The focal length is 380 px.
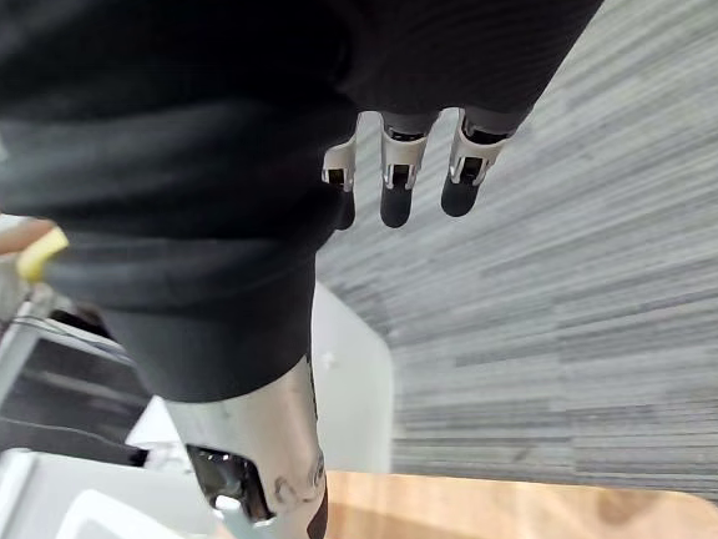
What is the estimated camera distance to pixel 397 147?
0.527 ft

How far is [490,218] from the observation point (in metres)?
0.994

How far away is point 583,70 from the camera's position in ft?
3.268

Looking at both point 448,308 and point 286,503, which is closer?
point 286,503

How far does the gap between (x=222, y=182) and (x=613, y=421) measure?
0.738 metres

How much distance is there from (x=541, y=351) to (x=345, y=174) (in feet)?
2.328

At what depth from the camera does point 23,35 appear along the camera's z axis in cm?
3.8

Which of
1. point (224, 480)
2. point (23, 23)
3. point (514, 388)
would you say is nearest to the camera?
point (23, 23)

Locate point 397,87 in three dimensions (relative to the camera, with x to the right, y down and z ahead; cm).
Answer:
(0.7, -3.4, 7.3)

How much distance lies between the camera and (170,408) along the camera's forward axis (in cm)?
6.0

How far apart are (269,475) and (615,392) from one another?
717 millimetres

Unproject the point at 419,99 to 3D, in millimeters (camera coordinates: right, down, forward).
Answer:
(13, -35, 80)

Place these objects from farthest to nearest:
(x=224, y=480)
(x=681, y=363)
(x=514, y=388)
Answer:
(x=514, y=388), (x=681, y=363), (x=224, y=480)

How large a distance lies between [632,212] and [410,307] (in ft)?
1.796

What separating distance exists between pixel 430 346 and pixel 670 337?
1.569ft

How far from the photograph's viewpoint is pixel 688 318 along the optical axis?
0.584 metres

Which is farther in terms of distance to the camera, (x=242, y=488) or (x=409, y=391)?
(x=409, y=391)

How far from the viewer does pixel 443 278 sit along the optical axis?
3.353 feet

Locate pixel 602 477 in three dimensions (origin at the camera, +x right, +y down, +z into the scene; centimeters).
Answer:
(37.8, 32.2, 56.9)

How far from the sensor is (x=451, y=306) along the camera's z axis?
95.3 cm

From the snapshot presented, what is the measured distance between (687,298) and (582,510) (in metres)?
0.599

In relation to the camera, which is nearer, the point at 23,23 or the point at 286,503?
the point at 23,23

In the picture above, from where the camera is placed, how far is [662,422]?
54.7 cm
